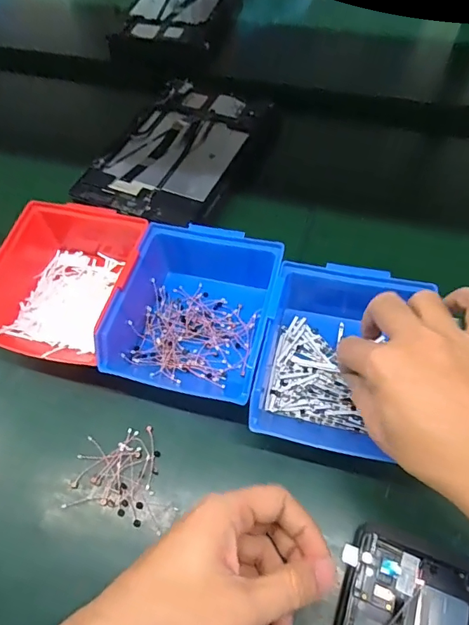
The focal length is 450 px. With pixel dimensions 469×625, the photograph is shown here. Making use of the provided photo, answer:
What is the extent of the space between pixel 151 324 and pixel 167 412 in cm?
8.4

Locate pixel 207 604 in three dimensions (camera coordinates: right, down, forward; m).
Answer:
(-0.013, 0.143, 0.218)

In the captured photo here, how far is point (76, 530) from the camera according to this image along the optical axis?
32.4cm

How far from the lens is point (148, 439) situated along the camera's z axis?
1.164 feet

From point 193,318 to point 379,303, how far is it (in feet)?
0.55

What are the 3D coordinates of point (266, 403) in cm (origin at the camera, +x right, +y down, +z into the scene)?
(2.5, 7.4, 36.4)

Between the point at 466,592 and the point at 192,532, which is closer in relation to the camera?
the point at 192,532

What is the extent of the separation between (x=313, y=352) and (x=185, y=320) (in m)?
0.12

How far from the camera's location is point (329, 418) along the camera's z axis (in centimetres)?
35.8

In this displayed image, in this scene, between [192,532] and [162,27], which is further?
[162,27]

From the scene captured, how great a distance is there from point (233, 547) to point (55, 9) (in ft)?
6.71

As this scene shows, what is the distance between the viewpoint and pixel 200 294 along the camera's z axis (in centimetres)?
42.0

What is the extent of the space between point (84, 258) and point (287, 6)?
111.5 centimetres

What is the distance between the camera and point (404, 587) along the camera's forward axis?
0.28 meters

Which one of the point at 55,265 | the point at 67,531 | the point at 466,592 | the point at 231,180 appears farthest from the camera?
the point at 231,180

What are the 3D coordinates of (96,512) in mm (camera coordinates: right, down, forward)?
(-102, 148, 329)

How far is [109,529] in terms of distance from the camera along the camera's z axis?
0.32 m

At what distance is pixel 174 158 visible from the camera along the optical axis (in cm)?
51.8

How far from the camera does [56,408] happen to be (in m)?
0.38

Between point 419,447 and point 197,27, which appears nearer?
point 419,447

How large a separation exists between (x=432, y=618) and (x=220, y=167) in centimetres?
45.8

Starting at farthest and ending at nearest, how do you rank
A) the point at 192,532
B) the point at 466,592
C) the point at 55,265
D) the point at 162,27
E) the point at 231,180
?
the point at 162,27, the point at 231,180, the point at 55,265, the point at 466,592, the point at 192,532

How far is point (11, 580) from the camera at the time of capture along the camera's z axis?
31.2 cm
